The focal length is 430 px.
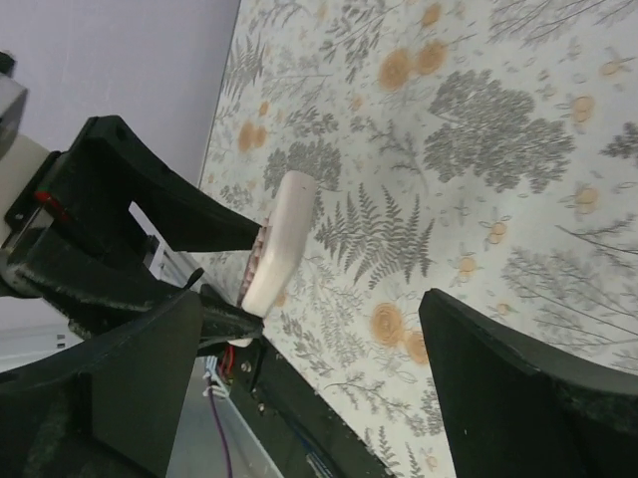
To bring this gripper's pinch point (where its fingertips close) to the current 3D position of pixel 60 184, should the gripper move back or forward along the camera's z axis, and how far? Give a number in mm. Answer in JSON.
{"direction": "forward", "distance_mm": 53}

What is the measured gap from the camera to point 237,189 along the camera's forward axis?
63.0 centimetres

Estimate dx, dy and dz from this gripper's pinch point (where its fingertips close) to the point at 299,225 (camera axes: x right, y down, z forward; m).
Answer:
(-0.006, -0.026, 0.049)

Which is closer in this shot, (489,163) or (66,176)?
(66,176)

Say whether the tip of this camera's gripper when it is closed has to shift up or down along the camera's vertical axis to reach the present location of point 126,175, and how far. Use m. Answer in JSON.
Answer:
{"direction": "up", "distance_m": 0.055}

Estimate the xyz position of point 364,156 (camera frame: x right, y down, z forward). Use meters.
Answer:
(0.045, -0.081, 0.430)

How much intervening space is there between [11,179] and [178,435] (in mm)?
653

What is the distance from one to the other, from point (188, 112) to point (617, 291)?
0.723 m

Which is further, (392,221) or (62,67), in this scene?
(62,67)

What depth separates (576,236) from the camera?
0.276m

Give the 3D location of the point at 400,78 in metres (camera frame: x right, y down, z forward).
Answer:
(0.075, -0.149, 0.402)

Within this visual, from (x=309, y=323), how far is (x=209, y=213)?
259 mm

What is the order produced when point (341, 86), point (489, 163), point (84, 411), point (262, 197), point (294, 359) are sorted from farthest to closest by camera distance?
point (262, 197) → point (294, 359) → point (341, 86) → point (489, 163) → point (84, 411)

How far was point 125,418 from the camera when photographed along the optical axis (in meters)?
0.088

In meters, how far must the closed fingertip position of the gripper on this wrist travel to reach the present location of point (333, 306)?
0.306

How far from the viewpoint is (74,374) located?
0.074 metres

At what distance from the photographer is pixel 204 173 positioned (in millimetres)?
728

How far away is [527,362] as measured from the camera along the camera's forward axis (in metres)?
0.082

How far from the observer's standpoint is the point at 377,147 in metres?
0.418

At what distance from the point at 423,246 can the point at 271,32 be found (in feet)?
1.299

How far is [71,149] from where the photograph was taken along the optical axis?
0.707 feet

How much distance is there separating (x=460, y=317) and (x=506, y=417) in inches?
1.25

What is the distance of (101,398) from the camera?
3.09 inches

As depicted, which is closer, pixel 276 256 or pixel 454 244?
pixel 276 256

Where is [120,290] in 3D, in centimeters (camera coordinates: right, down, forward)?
(-9.4, 2.4, 20.0)

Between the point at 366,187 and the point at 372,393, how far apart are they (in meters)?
0.196

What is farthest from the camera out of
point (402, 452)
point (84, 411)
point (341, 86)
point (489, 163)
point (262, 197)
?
point (262, 197)
